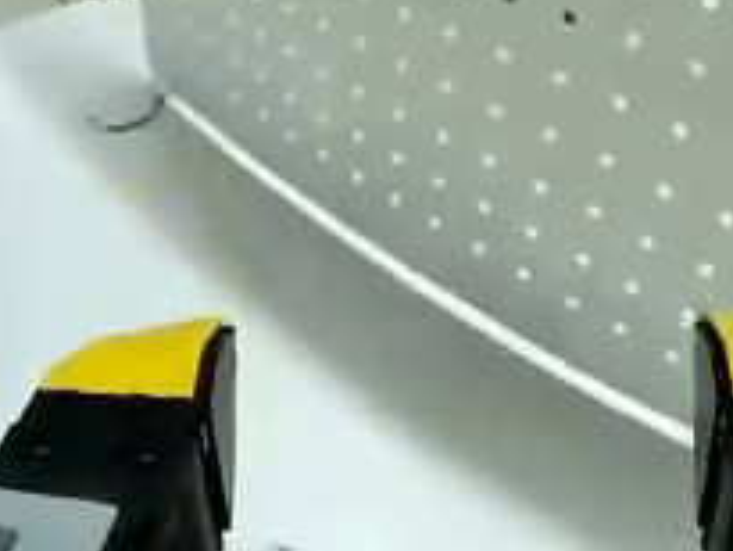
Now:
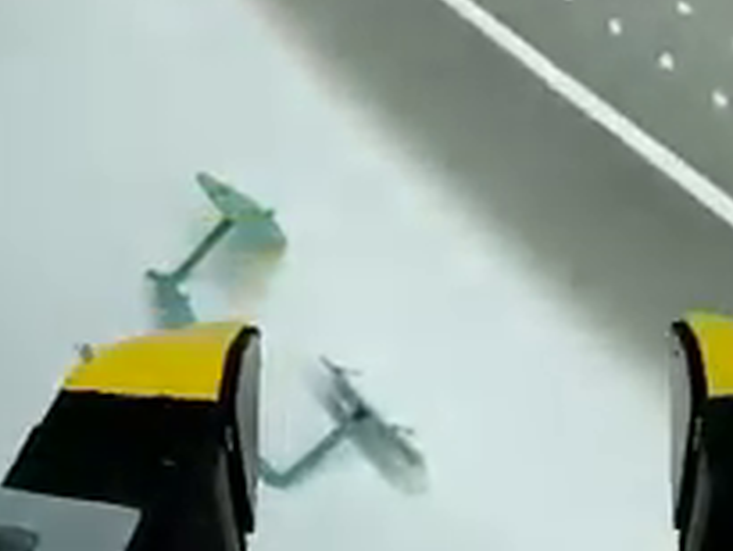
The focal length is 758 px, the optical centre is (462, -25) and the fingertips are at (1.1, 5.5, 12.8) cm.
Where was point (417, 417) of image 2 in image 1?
out of view
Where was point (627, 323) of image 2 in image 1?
[539, 499]
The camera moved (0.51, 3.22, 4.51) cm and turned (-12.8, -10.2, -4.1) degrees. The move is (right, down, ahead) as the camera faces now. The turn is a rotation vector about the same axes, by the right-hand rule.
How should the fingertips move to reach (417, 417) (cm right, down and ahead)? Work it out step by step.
In image 1: out of view, so can't triangulate
Estimated depth ≈ 20.6 cm
Right of the camera ≈ -1.4 cm
Down from the camera ≈ 13.7 cm
From the fingertips = (right, down, depth) - fingertips = (-1.4, 13.7, 20.6) - (1.1, 5.5, 12.8) = (-2.5, 8.2, 7.8) cm
Between the fingers? no
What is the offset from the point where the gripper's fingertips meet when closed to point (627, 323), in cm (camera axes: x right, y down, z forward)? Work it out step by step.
In image 1: (539, 499)
Lens distortion: too large to triangulate
Estimated depth ≈ 23.7 cm
Right of the camera ≈ 5.7 cm
Down from the camera ≈ 12.0 cm
From the fingertips = (right, down, depth) - fingertips = (5.7, 12.0, 23.7) - (1.1, 5.5, 12.8) = (4.6, 6.5, 10.9) cm
Between the fingers? no
